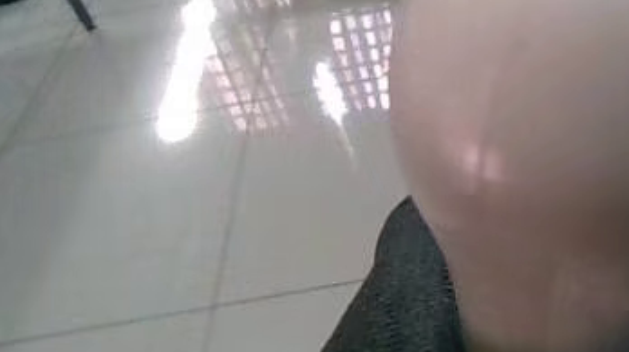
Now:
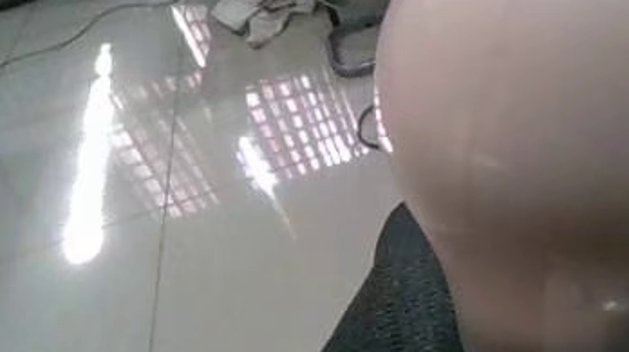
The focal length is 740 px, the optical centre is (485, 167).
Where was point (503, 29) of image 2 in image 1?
moved
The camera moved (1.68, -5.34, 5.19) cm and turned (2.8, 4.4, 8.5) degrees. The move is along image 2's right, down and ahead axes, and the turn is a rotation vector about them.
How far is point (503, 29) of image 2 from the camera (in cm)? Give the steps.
Match in image 1: it moved, so can't triangulate
Depth by eye ~ 6.2 cm
